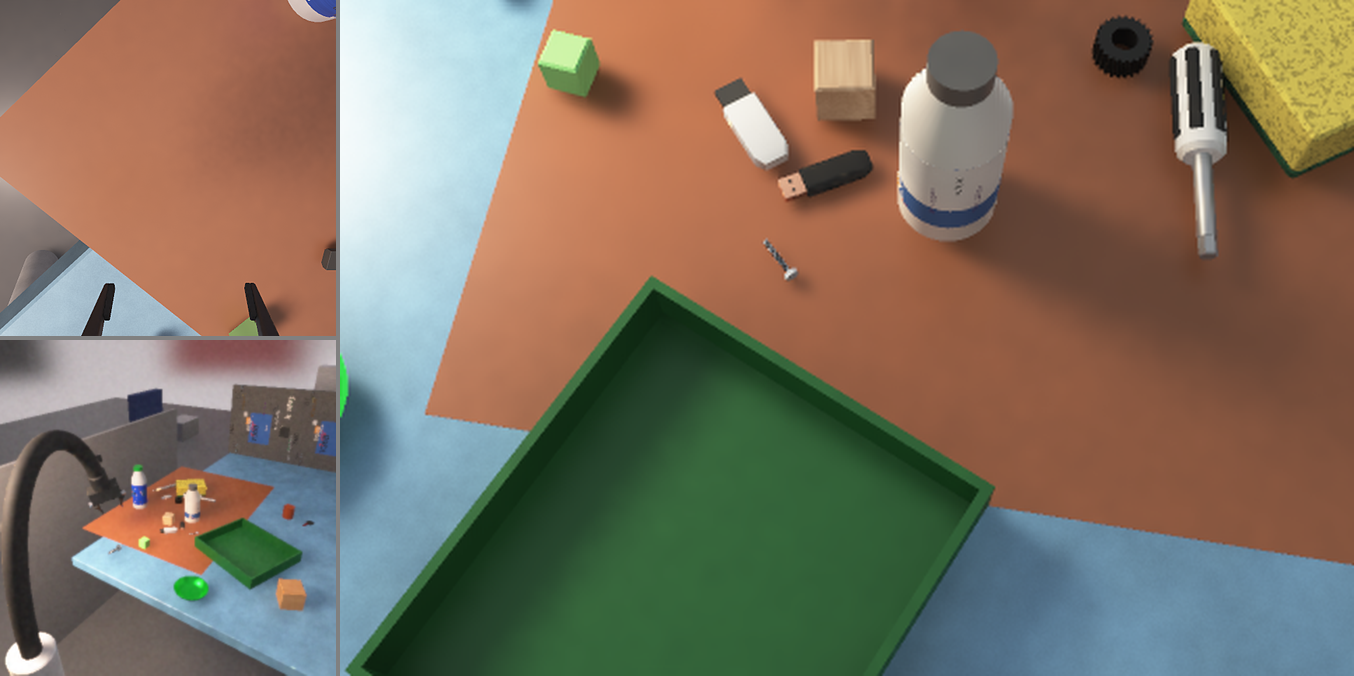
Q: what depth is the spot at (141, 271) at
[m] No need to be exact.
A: 0.22 meters
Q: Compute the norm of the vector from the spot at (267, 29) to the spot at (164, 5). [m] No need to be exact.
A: 0.06 meters
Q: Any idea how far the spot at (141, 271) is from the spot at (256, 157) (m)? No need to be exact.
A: 0.11 meters
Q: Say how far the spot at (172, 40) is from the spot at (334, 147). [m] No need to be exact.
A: 0.14 meters
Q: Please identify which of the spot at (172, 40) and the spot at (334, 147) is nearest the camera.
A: The spot at (172, 40)
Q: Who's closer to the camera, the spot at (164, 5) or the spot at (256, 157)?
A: The spot at (164, 5)
